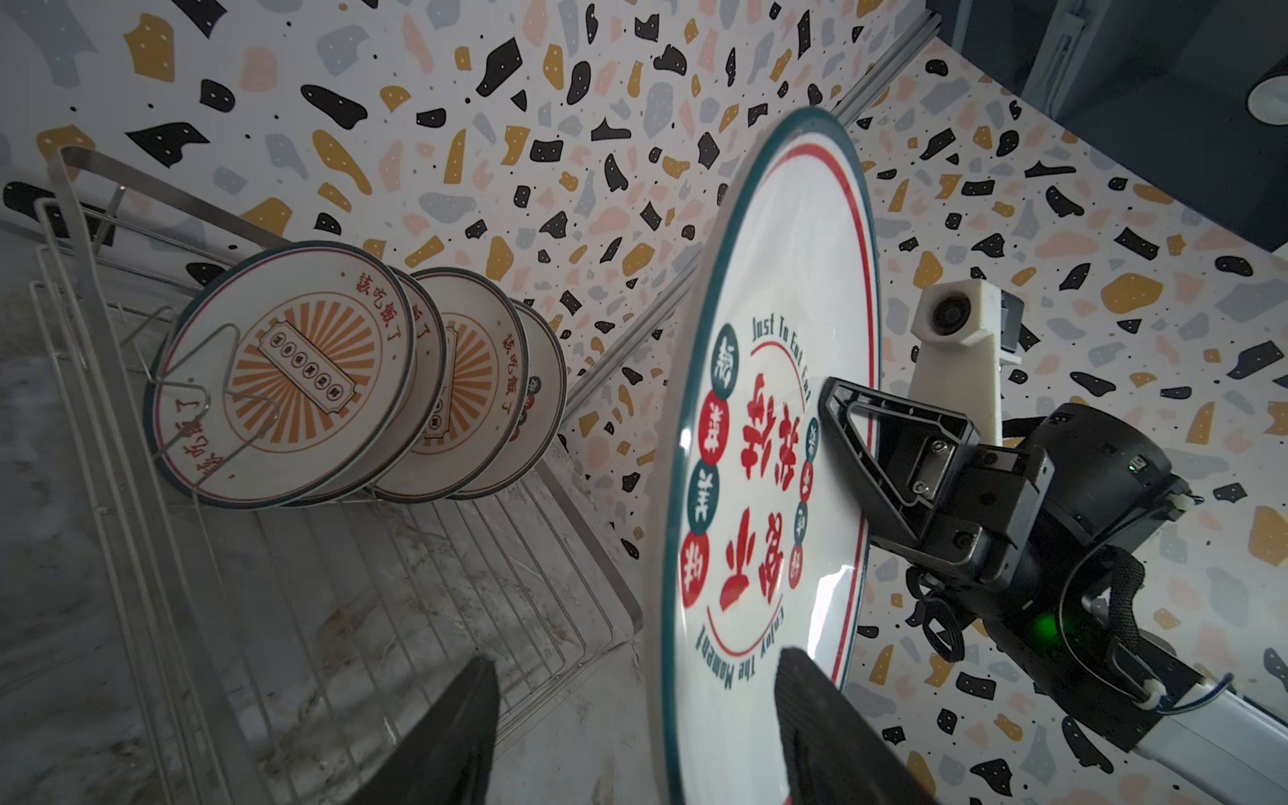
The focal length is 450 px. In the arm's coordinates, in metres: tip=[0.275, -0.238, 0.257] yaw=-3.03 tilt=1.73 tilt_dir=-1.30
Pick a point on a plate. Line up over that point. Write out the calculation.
Plate: pixel (284, 333)
Going straight down, the gripper lands at: (637, 674)
Offset right in the picture ≈ -0.202 m
Offset up in the picture ≈ 0.224 m
Picture right, in the arm's axes = (cos(yaw), sin(yaw)) = (cos(-3.03), sin(-3.03)) = (-0.994, -0.111)
Picture up, in the arm's axes = (-sin(yaw), cos(yaw)) = (0.111, -0.994)
Move = offset right × picture right + offset up × picture up = -0.202 × (-0.994, -0.111) + 0.224 × (0.111, -0.994) = (0.226, -0.200) m
New position = tip + move = (0.275, -0.238) + (0.226, -0.200) = (0.501, -0.438) m
Length of the move = √(0.226² + (-0.200)²) = 0.302 m
Already lined up (within 0.02 m)? 0.302 ≥ 0.02, so no
